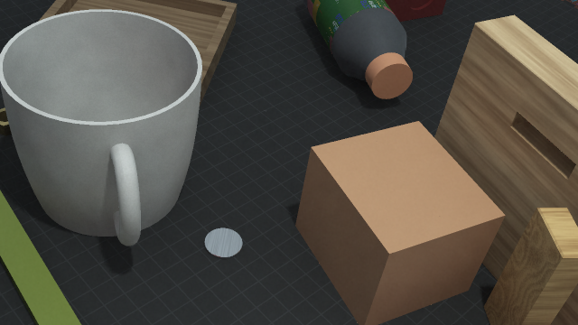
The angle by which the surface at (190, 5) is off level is 89 degrees.
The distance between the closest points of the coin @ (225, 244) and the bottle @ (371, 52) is 5.9 inches.
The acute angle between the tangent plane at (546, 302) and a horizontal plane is 90 degrees.
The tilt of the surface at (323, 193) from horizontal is 90 degrees.
